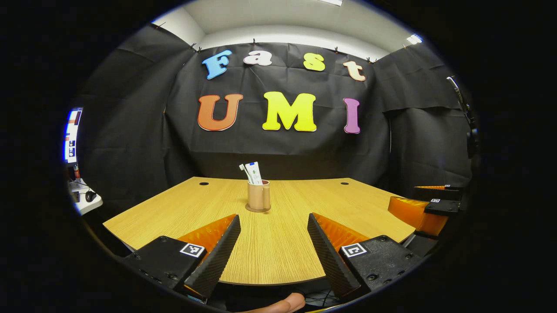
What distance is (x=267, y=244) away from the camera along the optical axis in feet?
0.85

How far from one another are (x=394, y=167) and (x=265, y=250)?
1.12 m

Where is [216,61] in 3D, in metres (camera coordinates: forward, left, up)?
(0.781, 0.497, 0.912)

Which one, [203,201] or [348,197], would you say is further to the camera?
[348,197]

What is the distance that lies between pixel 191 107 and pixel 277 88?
23.72 inches

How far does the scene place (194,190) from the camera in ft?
1.78

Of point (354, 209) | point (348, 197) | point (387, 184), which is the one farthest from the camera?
point (387, 184)

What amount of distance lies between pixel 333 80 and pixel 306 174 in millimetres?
837

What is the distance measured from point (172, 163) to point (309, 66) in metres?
1.28

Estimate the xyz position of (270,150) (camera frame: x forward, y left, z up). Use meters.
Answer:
(0.836, 0.038, 0.068)

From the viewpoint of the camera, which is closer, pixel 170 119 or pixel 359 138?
pixel 170 119

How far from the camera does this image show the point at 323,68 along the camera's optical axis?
33.61 inches

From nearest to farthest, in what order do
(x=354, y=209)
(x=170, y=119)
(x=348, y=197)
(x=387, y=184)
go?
(x=354, y=209), (x=348, y=197), (x=170, y=119), (x=387, y=184)

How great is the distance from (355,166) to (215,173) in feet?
3.15

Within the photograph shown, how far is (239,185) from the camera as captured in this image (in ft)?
2.29

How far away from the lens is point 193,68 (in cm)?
72.2

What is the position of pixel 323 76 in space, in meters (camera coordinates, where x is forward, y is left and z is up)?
(0.858, -0.368, 0.744)

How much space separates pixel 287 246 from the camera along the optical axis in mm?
258

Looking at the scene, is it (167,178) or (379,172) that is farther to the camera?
(379,172)

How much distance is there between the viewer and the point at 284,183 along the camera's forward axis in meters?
0.78

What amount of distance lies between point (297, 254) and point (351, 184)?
0.69m

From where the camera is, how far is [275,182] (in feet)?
2.58

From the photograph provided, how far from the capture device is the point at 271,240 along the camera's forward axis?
28.0cm
